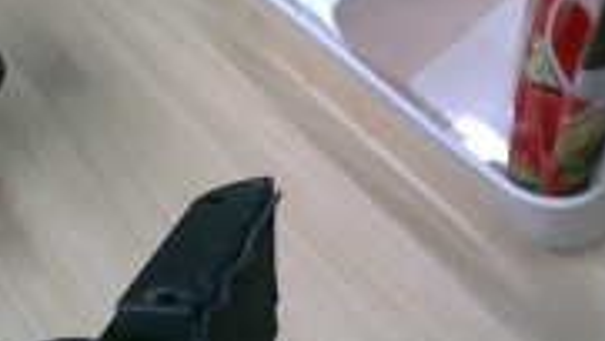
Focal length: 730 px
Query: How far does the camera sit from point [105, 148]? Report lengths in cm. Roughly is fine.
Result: Roughly 35 cm.
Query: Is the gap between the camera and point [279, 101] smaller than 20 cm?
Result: No.
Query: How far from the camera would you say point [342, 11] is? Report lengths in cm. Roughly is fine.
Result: Roughly 26 cm.
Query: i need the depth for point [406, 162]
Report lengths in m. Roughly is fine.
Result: Roughly 0.29 m.
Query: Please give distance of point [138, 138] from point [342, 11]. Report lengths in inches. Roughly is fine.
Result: Roughly 5 in.
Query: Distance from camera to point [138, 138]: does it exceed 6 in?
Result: Yes.
